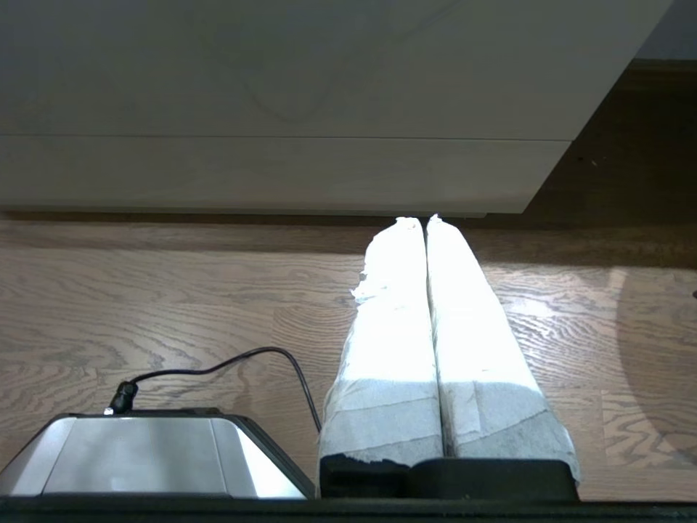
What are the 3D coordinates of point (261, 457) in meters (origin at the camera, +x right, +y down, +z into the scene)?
(-0.108, 0.246, 0.594)

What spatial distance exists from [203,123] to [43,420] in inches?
25.86

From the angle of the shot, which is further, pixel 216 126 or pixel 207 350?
pixel 207 350

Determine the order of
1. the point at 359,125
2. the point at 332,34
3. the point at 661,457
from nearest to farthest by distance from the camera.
the point at 332,34 < the point at 359,125 < the point at 661,457

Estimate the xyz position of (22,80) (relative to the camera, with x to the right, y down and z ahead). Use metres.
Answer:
(-0.351, -0.195, 0.531)

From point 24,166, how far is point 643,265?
1.061 meters

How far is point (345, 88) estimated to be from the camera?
0.506 meters

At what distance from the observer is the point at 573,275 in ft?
2.791

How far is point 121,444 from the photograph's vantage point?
2.002 feet

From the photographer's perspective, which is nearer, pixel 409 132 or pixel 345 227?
pixel 409 132

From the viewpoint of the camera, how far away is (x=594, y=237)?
0.866 meters

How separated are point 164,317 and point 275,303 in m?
0.213

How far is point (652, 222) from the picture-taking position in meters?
0.863

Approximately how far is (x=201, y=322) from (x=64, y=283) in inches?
11.45

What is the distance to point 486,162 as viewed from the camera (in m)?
0.637

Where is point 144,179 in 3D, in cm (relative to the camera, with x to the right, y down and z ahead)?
(-31.7, -12.8, 75.6)

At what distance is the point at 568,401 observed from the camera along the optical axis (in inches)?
31.17

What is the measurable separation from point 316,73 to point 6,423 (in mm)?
859

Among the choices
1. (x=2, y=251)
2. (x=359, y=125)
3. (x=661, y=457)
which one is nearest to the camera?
(x=359, y=125)

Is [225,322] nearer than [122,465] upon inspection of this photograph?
No

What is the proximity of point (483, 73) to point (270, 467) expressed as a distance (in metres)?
0.520

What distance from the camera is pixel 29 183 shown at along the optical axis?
0.795m

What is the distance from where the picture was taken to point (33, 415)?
88.6 cm
